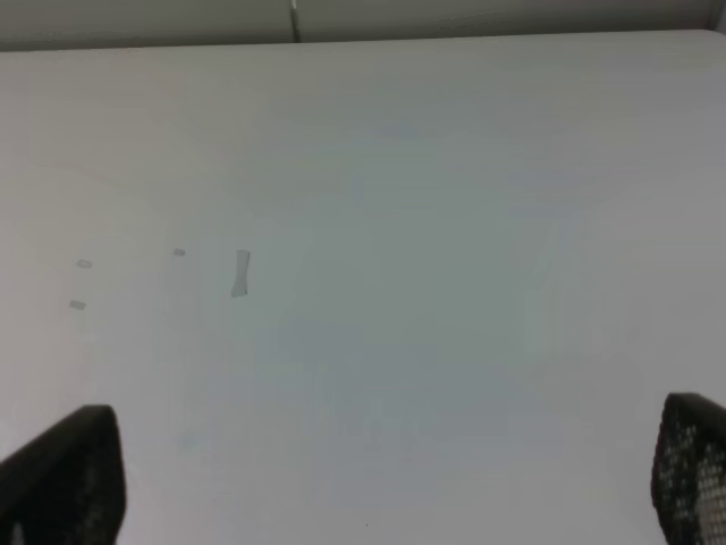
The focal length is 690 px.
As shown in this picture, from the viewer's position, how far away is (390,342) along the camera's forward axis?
1.362 feet

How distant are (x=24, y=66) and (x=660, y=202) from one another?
0.555 metres

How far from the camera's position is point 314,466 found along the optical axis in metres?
0.364

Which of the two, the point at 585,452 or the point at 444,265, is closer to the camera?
the point at 585,452

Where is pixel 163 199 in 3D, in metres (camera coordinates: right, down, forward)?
(-0.147, -0.054, 0.505)

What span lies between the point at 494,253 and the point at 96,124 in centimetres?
34.1

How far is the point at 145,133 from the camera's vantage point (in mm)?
558

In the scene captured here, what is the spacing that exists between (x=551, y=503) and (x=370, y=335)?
138 millimetres

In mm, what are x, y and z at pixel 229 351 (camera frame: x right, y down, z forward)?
(-81, 47, 414)

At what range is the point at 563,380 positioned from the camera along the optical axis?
39.4cm

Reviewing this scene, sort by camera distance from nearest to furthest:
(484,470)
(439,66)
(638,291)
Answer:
(484,470), (638,291), (439,66)

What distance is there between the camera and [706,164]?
0.513 m

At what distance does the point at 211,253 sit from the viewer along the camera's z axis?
0.467 meters

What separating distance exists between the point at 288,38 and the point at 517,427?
1.506ft

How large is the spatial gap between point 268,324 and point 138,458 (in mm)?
106

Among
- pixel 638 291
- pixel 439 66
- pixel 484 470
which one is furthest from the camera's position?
pixel 439 66

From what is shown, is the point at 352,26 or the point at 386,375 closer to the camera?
the point at 386,375

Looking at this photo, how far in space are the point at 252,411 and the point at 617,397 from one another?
0.203 meters

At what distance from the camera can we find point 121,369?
16.06 inches

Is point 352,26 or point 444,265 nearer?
point 444,265

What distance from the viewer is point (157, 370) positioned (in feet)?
1.335

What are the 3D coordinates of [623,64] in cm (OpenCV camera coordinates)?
(22.2, -18.0, 60.0)

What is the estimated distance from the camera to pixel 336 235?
0.475 metres
